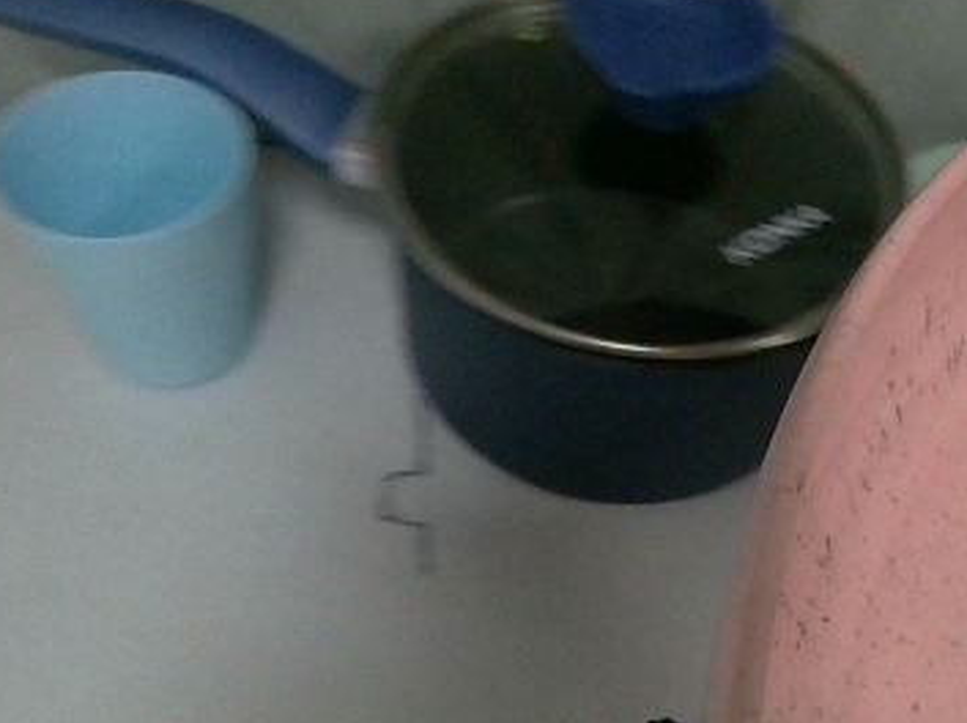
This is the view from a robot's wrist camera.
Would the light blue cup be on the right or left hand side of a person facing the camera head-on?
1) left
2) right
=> 2
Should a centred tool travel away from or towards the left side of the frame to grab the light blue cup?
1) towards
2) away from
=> 1
